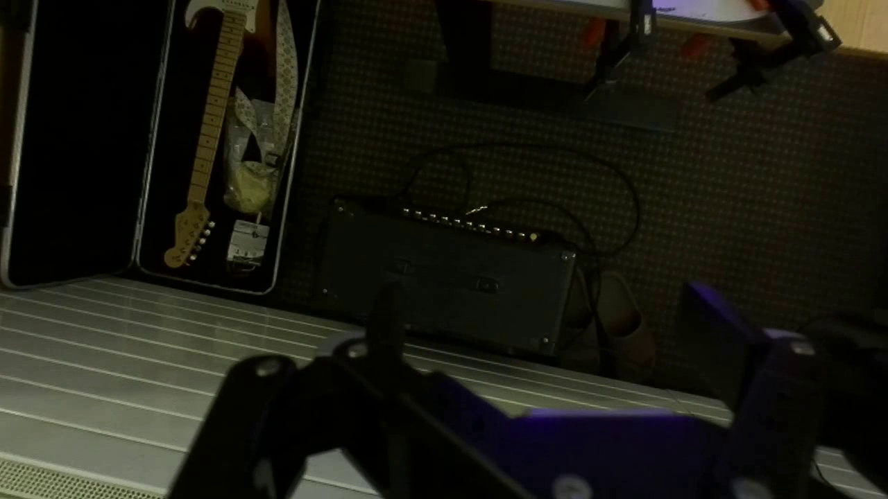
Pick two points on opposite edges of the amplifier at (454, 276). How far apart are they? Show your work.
Actual span ≈ 47.3 cm
Endpoints: (323, 252), (566, 297)
Span in pixels = √((566 - 323)² + (297 - 252)²) = 247 px
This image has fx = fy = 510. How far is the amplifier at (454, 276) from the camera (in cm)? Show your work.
Depth = focal length · actual span / span in pixels = 510 · 47.3 / 247 = 97.7 cm
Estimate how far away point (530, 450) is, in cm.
7.6
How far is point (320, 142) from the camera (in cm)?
129.3
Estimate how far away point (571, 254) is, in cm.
95.5
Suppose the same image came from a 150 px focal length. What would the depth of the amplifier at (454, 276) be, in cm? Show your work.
Depth = focal length · actual span / span in pixels = 150 · 47.3 / 247 = 28.7 cm
